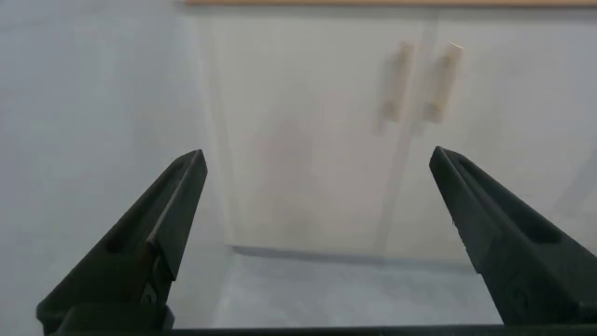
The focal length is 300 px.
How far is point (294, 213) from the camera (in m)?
0.800
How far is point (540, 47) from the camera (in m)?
0.502
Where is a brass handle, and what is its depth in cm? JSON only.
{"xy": [451, 59], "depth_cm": 52.4}
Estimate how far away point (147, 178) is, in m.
0.507
